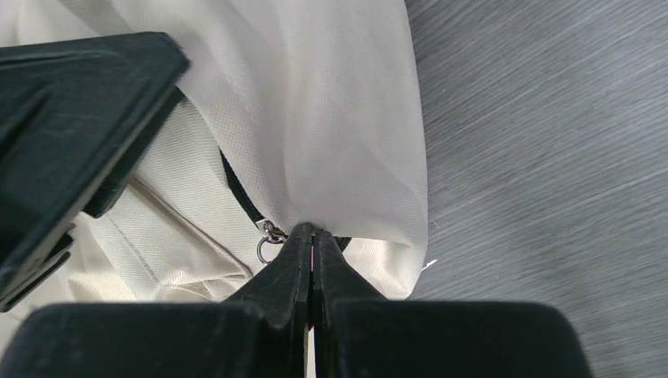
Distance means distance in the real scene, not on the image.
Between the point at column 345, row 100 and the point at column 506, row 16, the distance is 9.4 centimeters.
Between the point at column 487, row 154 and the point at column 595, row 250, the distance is 8.2 centimeters.
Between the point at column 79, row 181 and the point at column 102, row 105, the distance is 2.3 centimeters.
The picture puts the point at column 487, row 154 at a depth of 22.1 centimeters.
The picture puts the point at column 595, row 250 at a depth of 22.3 centimeters.
